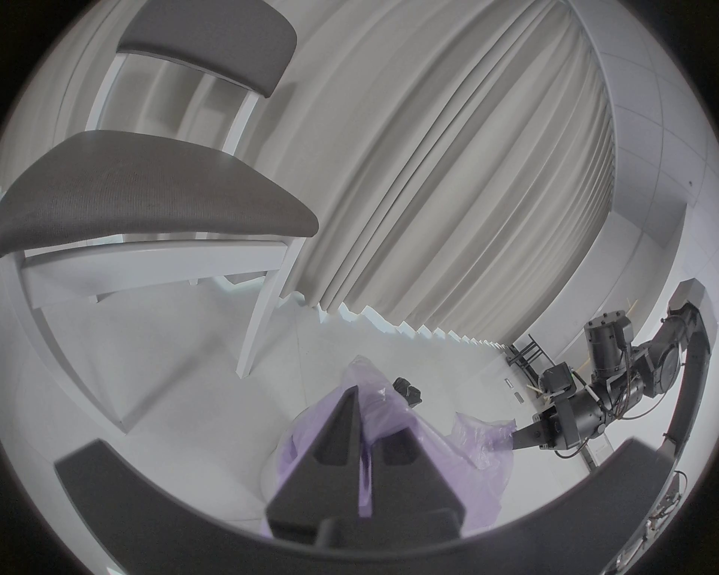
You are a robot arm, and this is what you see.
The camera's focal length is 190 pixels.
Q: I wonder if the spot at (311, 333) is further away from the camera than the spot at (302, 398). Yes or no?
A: yes
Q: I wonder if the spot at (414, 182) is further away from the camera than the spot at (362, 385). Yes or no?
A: yes
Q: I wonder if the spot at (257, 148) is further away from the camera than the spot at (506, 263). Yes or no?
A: no
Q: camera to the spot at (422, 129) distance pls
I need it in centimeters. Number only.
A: 48.2
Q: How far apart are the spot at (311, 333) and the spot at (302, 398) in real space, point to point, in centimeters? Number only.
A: 26.3
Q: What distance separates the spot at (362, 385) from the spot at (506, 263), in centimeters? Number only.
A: 145.6
